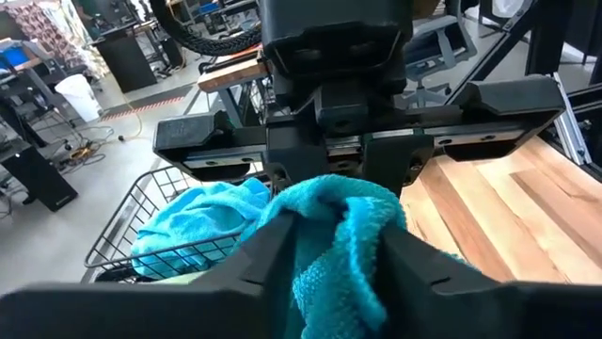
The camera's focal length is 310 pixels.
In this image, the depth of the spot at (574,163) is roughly 48.3 centimeters.
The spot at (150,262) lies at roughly 44.5 centimeters from the camera.
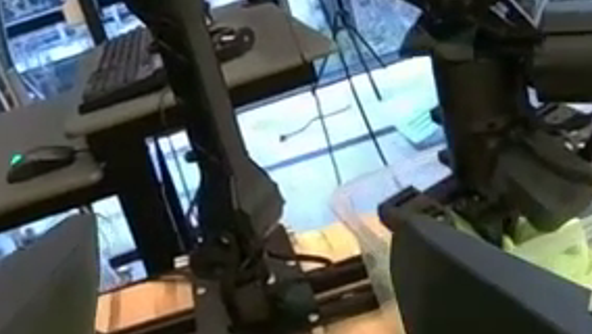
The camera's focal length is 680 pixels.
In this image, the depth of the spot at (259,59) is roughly 115.3 centimeters.
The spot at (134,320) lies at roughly 78.4 centimeters from the camera.
